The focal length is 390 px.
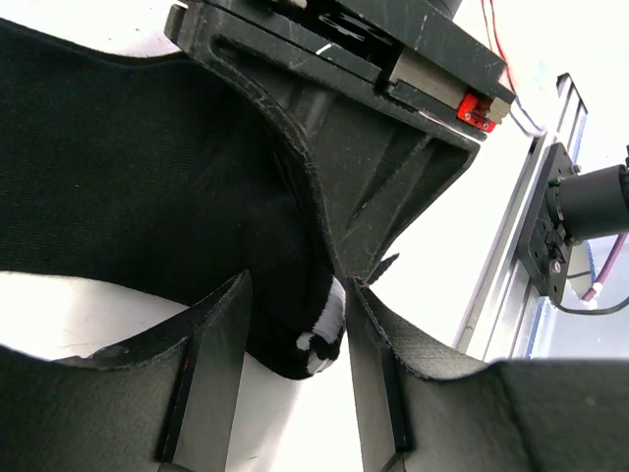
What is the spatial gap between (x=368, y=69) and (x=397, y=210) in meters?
0.061

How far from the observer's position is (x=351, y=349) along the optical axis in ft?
0.417

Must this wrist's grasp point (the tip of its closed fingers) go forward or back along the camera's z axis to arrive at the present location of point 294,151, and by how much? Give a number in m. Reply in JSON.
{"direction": "back", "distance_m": 0.036}

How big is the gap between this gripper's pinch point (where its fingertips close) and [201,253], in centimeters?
3.9

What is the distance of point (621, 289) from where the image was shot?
476 mm

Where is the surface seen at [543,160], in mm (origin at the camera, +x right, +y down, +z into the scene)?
(242, -82, 400)

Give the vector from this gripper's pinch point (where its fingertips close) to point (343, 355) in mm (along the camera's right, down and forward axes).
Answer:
(21, 39, 37)

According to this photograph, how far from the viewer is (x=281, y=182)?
17.7 centimetres

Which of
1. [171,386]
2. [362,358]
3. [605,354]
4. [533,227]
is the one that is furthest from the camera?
[605,354]

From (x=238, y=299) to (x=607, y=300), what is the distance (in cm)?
48.1

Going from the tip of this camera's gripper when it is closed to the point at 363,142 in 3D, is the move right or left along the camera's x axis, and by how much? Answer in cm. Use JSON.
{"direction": "right", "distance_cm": 2.2}

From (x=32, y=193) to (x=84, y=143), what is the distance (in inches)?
0.92

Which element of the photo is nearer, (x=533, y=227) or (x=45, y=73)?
(x=45, y=73)

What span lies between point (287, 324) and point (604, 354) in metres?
0.410

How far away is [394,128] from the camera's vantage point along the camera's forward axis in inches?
4.81

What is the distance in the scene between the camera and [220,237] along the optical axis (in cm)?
15.5

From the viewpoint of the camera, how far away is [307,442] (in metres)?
0.165

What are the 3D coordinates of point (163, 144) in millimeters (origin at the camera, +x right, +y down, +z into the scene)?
(-57, -36, 145)

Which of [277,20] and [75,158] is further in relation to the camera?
[75,158]

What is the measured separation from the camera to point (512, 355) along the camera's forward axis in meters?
0.284

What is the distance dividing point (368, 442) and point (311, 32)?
95 millimetres

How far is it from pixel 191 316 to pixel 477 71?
103 millimetres

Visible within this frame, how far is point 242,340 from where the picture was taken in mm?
130

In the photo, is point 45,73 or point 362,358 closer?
point 362,358

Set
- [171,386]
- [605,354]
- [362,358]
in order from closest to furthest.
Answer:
[171,386] → [362,358] → [605,354]

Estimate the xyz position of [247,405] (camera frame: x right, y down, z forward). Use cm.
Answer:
(-2.6, 6.6, 15.1)

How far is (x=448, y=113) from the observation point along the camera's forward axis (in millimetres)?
118
